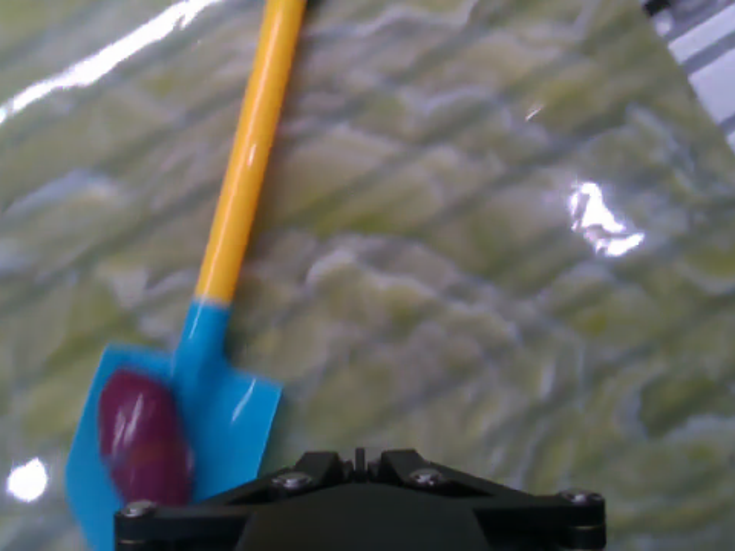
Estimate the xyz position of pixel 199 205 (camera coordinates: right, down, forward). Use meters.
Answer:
(-0.093, -0.039, 0.384)

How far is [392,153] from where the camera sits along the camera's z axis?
1.266 ft

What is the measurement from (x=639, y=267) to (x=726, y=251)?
50 millimetres

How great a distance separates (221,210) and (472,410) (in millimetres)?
175

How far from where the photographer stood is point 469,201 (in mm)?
386

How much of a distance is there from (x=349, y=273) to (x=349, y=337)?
36 mm

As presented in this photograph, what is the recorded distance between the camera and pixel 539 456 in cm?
38.1

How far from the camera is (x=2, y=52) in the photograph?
38.5 centimetres

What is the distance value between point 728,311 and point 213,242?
28.5 cm

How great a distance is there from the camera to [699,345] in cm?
38.3

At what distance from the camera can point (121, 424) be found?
0.345 meters

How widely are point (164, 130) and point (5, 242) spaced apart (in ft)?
0.347

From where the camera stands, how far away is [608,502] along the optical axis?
0.380 meters

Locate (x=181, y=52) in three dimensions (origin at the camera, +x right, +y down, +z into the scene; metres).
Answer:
(-0.104, -0.124, 0.386)

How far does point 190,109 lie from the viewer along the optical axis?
15.17 inches

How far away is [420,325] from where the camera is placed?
38.3 cm

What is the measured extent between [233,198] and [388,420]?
14.7 centimetres

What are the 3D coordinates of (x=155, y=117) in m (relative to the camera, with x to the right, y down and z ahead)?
(-0.118, -0.088, 0.385)
